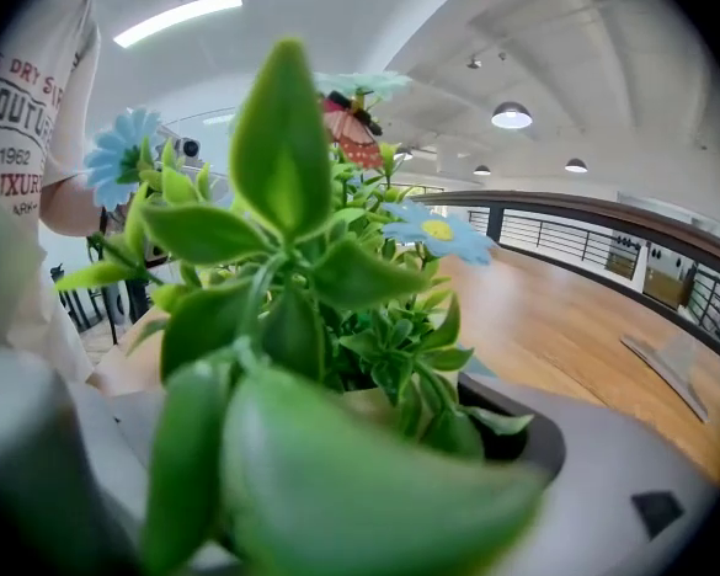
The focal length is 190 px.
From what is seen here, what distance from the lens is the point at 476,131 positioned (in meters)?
3.541

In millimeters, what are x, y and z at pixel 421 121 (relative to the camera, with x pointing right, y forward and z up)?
(1565, 3636, 4187)

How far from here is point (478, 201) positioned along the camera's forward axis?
0.741 m

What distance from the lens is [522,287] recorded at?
292 mm

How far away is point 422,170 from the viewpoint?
4.791 m

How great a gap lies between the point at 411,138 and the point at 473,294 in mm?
5755

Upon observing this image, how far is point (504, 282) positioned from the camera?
0.316 meters

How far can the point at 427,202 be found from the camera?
108.3cm

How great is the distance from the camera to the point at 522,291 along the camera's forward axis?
278 mm

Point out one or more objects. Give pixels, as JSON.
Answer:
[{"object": "flower", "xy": [292, 294]}]

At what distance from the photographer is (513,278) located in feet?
1.086

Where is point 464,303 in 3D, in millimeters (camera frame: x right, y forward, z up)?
(155, 256, -23)
